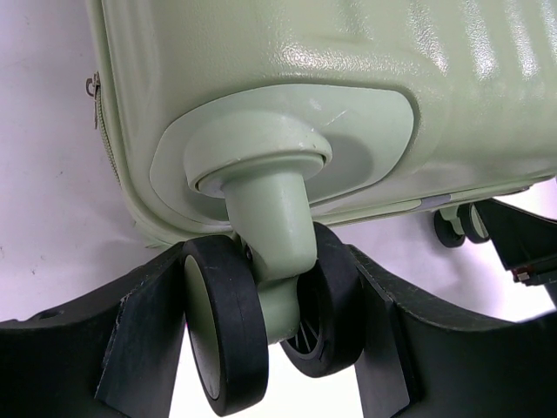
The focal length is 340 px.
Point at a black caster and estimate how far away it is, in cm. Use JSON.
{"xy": [327, 344], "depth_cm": 10.5}
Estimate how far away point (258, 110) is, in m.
0.09
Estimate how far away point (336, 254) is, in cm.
11.1
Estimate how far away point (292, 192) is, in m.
0.10
